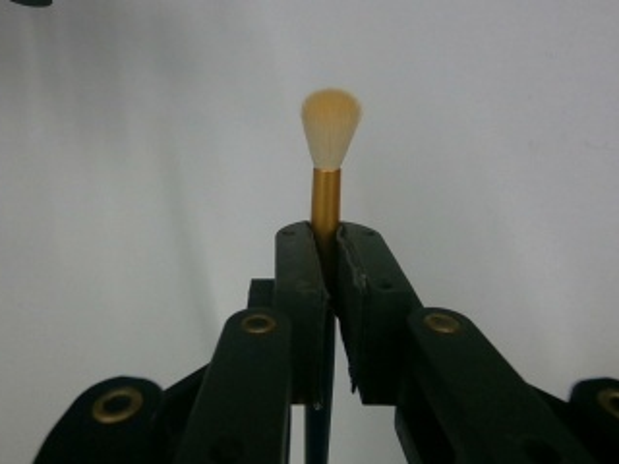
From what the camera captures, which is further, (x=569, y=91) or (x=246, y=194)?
(x=569, y=91)

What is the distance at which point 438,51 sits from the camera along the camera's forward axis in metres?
0.249

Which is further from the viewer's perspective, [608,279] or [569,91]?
[569,91]

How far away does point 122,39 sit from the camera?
23.1 cm

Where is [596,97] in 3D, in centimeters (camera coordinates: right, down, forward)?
(16.6, -7.8, 25.1)

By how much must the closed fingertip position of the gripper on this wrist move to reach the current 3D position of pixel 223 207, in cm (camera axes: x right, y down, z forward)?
(-4.6, -1.9, 9.8)

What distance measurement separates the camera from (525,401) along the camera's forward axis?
53mm

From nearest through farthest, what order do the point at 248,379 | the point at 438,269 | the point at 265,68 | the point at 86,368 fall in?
the point at 248,379, the point at 86,368, the point at 438,269, the point at 265,68

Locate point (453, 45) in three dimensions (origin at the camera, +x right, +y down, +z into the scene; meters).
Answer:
(0.085, -0.110, 0.252)

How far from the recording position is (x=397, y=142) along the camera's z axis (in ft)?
0.756

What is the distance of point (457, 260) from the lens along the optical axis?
0.216 meters

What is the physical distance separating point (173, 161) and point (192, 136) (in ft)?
0.057

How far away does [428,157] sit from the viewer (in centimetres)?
23.0

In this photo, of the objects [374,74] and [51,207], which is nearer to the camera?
[51,207]

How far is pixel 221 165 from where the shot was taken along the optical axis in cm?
21.7

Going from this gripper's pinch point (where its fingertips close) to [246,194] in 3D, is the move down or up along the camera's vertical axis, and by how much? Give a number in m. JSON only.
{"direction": "up", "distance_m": 0.026}

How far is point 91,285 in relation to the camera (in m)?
0.195

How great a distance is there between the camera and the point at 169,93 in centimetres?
22.5

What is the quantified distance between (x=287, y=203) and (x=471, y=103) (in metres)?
0.121

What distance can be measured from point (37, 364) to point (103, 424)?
16.7cm

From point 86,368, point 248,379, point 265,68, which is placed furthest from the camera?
point 265,68

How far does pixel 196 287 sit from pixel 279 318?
0.141m

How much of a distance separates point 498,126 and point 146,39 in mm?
204

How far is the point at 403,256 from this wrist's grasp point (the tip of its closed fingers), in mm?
110

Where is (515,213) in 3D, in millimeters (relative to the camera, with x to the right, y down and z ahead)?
(108, -10, 226)

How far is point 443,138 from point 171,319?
17.1 cm

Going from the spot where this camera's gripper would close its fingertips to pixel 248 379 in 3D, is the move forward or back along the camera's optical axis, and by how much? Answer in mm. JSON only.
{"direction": "back", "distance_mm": 58}
